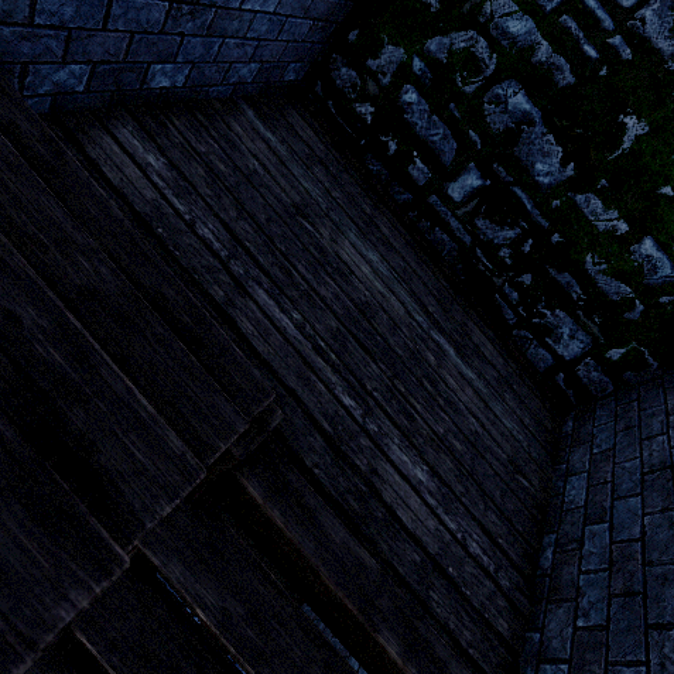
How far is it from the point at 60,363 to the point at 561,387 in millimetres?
4351

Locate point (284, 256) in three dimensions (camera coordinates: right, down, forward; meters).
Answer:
(-0.36, -0.54, 3.04)

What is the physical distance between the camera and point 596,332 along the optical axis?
403cm

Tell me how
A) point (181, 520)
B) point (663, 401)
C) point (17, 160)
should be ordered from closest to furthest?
point (17, 160) → point (181, 520) → point (663, 401)

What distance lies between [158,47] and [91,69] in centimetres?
44

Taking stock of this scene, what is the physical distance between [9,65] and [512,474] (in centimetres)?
386

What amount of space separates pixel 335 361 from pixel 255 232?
99 cm

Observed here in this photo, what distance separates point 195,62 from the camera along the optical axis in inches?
115

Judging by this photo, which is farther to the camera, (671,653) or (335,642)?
(335,642)

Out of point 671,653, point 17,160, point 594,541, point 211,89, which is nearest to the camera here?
point 17,160

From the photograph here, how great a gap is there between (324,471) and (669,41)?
3.46 meters

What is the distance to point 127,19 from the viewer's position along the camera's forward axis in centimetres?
228

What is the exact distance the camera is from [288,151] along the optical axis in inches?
145

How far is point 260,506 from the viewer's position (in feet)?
6.66

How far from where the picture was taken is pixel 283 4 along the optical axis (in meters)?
3.10

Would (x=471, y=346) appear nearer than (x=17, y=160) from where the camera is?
No

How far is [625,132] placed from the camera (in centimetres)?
333

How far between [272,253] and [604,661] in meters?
2.85

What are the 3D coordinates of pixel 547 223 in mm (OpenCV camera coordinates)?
(1723, -929, 3824)

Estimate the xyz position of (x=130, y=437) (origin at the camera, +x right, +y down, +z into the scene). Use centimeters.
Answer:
(-54, 26, 115)

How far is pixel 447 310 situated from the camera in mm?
4044

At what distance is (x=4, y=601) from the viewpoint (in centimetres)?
70

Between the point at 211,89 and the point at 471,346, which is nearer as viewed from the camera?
the point at 211,89
